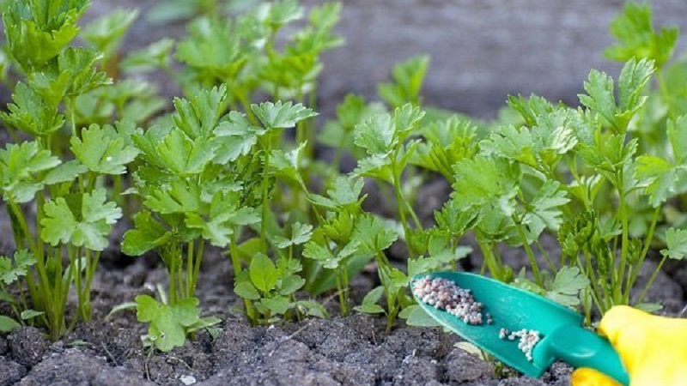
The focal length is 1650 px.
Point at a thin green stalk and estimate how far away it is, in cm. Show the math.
Location: (622, 252)
Endpoints: (617, 304), (623, 192)
Apparent size = √((623 - 617)² + (304 - 192)²) = 112 px
True size ≈ 6.6 cm
Depth = focal length × true size / apparent size = 1650 × 6.6 / 112 = 97.2 cm
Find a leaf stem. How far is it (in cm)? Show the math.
Location: (265, 193)
Endpoints: (264, 252), (267, 134)
Apparent size = √((267 - 264)² + (252 - 134)²) = 118 px
True size ≈ 7.1 cm
Depth = focal length × true size / apparent size = 1650 × 7.1 / 118 = 99.3 cm
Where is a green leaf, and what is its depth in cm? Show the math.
Location: (80, 221)
Endpoints: (42, 226), (121, 214)
Apparent size = √((121 - 42)² + (226 - 214)²) = 80 px
True size ≈ 4.6 cm
Depth = focal length × true size / apparent size = 1650 × 4.6 / 80 = 94.9 cm
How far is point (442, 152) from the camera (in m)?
0.99
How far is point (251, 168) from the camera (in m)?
0.98
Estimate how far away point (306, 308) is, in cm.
102.7
